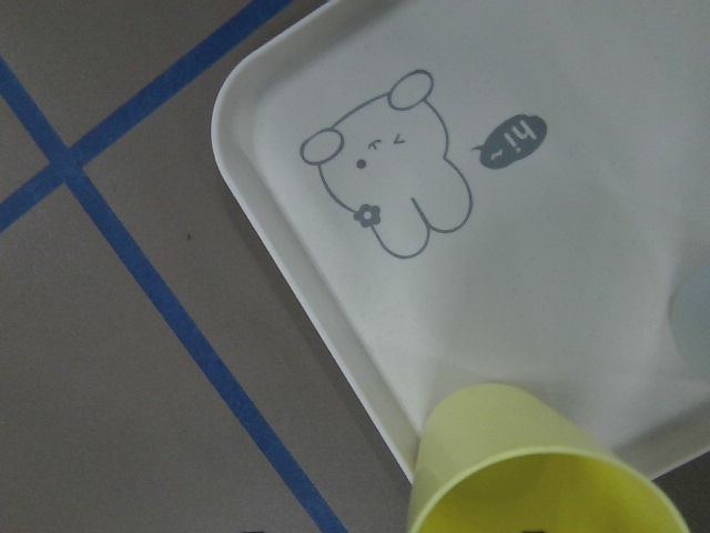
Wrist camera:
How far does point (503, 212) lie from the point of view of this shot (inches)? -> 8.1 inches.
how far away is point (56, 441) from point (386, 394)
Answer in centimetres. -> 15.0 centimetres.
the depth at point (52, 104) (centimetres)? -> 21.4 centimetres.
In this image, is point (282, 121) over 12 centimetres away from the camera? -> Yes.
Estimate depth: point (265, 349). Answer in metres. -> 0.219 metres.
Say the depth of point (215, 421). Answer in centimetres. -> 22.4 centimetres.
